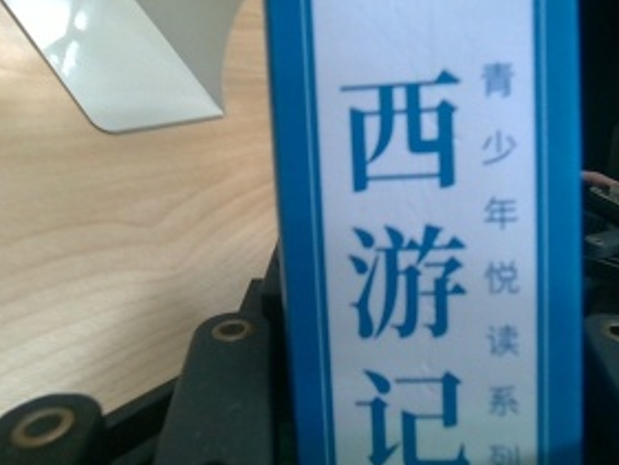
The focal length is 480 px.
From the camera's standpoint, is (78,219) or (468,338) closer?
(468,338)

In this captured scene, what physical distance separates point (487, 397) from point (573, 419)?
1.2cm

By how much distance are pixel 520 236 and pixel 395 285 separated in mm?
17

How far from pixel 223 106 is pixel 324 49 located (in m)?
0.277

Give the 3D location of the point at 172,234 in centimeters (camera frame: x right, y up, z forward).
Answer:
(-6.8, -0.1, 24.6)

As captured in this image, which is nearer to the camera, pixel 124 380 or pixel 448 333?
pixel 448 333

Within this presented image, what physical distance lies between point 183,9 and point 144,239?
0.538ft

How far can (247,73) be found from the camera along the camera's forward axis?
36.3cm

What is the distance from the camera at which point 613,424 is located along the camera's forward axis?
0.061 metres

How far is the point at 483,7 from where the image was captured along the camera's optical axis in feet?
0.178

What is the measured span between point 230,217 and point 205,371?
0.671 feet

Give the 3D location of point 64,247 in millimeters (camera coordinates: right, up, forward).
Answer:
(-104, -6, 212)

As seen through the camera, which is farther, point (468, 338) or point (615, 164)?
point (615, 164)

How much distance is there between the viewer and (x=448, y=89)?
0.183 feet

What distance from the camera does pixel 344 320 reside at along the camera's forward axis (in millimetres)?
62

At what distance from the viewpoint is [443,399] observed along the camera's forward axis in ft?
0.201

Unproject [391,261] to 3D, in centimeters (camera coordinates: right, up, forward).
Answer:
(1.0, -0.4, 6.0)

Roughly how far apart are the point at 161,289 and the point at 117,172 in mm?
68

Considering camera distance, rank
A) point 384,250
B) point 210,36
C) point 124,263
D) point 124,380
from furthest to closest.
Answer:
1. point 210,36
2. point 124,263
3. point 124,380
4. point 384,250

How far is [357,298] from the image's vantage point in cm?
6.1

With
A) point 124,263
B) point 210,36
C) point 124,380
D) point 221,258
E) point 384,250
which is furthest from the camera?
point 210,36

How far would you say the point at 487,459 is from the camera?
6.2cm

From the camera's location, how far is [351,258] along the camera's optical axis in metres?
0.060
